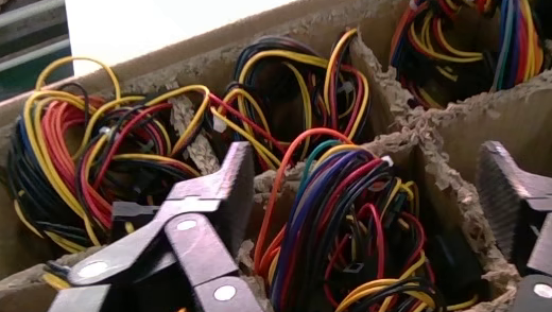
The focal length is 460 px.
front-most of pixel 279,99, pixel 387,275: pixel 387,275
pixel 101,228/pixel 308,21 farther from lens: pixel 308,21
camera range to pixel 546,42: 0.214 m
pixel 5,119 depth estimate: 0.227 m
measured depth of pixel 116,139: 0.209 m
